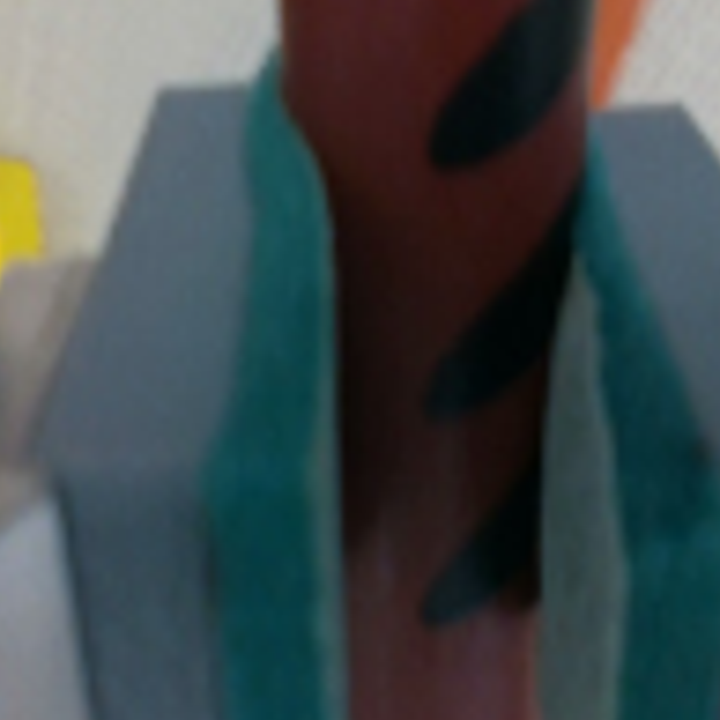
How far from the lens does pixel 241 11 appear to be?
16.1 centimetres

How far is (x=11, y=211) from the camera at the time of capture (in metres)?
0.163

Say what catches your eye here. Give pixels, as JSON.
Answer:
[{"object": "red-brown sausage", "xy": [411, 129]}]

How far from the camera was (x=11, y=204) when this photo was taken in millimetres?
163

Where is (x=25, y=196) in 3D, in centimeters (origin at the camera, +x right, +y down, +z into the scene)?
(-6.0, -2.2, 16.4)

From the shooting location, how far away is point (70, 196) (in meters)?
0.167

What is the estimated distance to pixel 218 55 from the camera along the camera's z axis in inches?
6.39

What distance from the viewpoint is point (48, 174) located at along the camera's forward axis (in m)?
0.166

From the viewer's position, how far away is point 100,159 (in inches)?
6.51

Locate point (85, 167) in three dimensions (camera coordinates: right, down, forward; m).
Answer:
(-0.050, -0.026, 0.166)

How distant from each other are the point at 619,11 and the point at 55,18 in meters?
0.095

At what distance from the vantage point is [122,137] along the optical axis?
16.4cm
